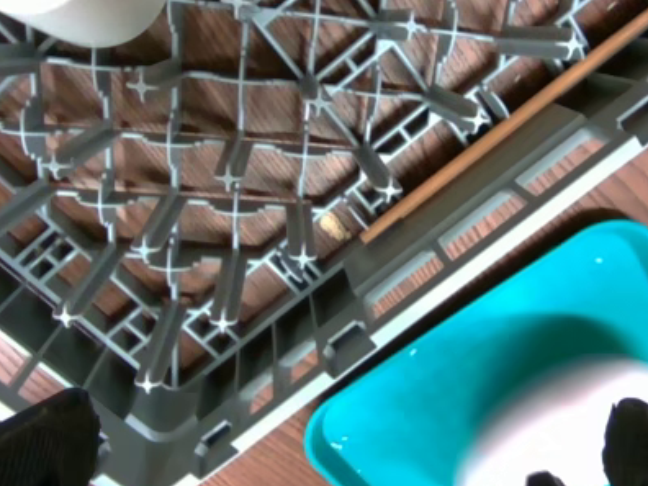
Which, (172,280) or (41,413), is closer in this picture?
(41,413)

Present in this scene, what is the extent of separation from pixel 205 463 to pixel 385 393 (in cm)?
15.5

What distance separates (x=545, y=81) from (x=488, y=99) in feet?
0.127

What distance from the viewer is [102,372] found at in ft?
1.110

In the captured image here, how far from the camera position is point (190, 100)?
31.0cm

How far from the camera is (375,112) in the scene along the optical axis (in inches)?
12.13

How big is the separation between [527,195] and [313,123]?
0.130m

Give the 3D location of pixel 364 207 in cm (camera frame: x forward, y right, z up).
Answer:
(33.7, 2.6, 2.3)

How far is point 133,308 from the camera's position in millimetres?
351

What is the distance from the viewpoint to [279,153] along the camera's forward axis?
32.3 centimetres

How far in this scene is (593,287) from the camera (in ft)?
1.261

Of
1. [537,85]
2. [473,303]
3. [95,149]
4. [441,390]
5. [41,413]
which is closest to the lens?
[41,413]

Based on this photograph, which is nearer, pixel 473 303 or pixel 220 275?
pixel 220 275

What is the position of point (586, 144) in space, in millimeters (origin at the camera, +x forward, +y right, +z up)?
(273, 139, 52)

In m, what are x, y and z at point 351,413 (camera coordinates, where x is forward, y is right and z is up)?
(0.410, 0.021, -0.130)

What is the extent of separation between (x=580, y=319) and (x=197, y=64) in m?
0.324

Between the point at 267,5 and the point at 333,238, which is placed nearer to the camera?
the point at 267,5

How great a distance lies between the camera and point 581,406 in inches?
14.44

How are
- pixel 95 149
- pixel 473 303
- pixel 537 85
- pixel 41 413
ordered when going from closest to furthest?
1. pixel 41 413
2. pixel 95 149
3. pixel 537 85
4. pixel 473 303

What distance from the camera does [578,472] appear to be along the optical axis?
1.222 feet

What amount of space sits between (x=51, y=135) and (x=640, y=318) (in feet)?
1.404

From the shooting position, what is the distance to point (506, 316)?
1.274ft

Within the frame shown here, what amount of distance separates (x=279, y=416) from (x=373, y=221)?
131mm
